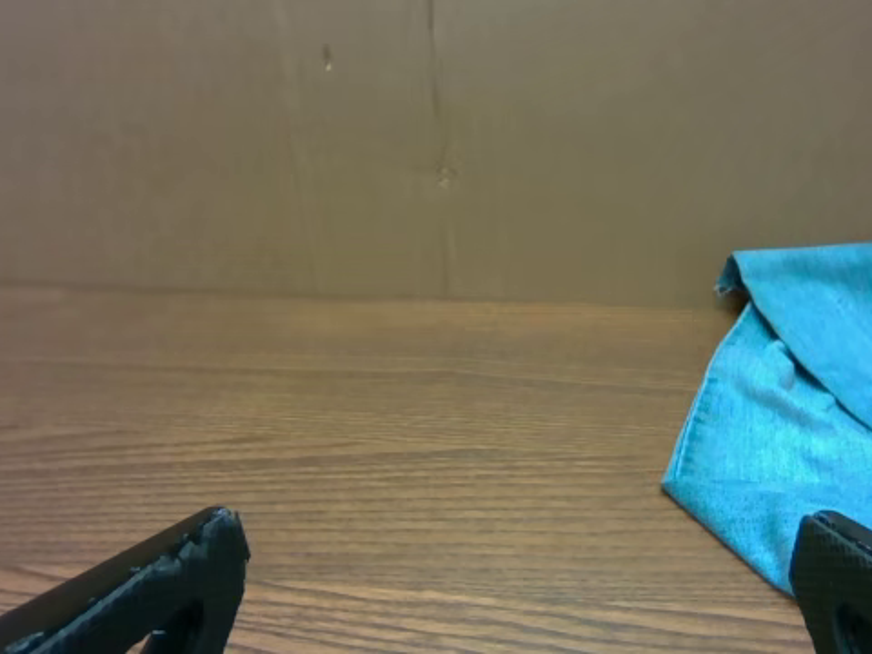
**Does reaching the jeans seen at column 852, row 420 mean moving the hand left or right?**
right

**Determine if the end effector, advanced 0.2 m along its pointing direction, would still be short of the jeans seen at column 852, row 420. Return a boolean.**
true

